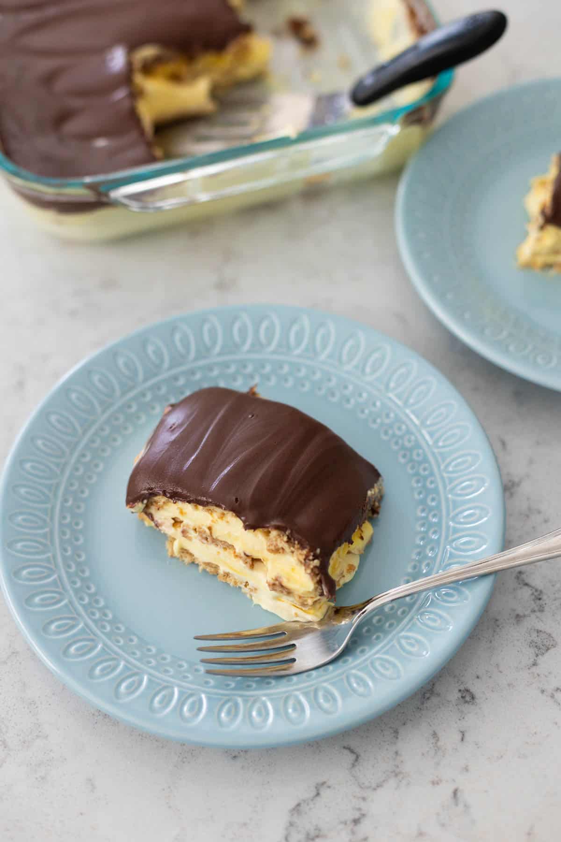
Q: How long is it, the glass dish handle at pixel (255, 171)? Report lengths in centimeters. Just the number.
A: 15.0
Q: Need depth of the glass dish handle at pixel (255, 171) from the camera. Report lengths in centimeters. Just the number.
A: 61.9
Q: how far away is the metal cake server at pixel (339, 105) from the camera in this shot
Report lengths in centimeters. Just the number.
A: 68.6
